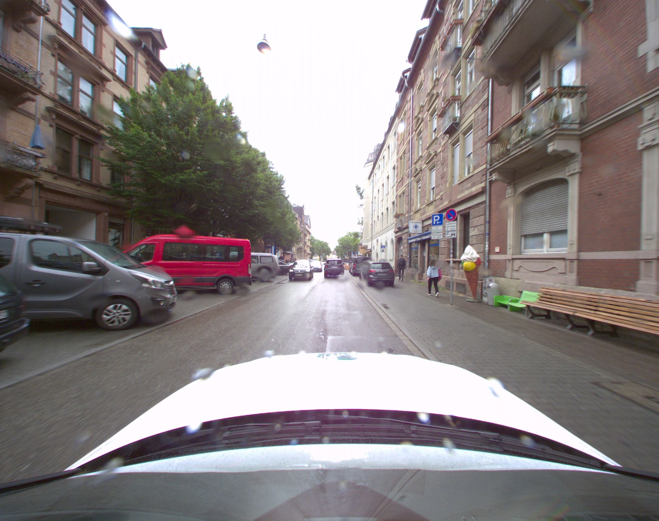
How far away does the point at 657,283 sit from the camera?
4316 millimetres

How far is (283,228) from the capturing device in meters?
35.8

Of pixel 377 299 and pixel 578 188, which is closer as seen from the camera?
pixel 578 188

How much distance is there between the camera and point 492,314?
676cm

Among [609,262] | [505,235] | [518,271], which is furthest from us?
[505,235]

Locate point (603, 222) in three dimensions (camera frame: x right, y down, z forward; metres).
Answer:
(5.74, -0.77, 5.26)

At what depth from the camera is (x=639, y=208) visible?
4.62 m

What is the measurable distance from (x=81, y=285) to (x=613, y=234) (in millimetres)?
10900

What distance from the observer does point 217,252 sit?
10672 millimetres

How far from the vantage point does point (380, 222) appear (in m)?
32.0

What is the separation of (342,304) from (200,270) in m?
6.18

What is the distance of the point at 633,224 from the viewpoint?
4.72m

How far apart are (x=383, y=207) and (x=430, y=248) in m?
15.8

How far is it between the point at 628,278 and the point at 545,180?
3222 mm

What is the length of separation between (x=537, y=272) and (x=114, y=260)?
34.9 ft

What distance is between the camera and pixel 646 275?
14.7ft

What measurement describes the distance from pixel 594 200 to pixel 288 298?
9383 mm

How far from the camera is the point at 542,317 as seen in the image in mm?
6346

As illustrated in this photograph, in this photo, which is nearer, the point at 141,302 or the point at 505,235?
the point at 141,302

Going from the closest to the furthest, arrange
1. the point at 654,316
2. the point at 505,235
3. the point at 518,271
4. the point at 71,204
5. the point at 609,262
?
1. the point at 654,316
2. the point at 609,262
3. the point at 518,271
4. the point at 505,235
5. the point at 71,204

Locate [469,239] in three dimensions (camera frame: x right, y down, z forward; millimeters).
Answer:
(5604, -788, 10206)

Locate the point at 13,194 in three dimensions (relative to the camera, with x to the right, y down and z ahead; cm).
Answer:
(-1370, -270, 1055)

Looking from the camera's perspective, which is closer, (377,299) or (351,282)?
(377,299)
